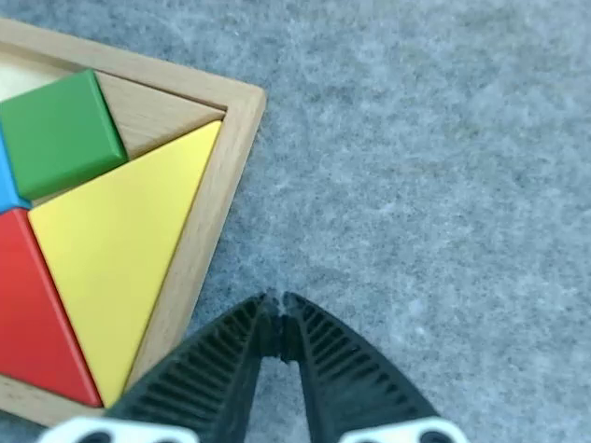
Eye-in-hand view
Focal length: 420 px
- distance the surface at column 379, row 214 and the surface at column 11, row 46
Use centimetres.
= 14.2
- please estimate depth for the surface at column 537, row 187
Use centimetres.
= 14.1
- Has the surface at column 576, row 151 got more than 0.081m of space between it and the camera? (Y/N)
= Y
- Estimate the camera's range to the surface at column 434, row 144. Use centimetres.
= 14.5
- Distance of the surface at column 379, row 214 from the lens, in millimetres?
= 141
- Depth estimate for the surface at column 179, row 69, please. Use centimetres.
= 14.5
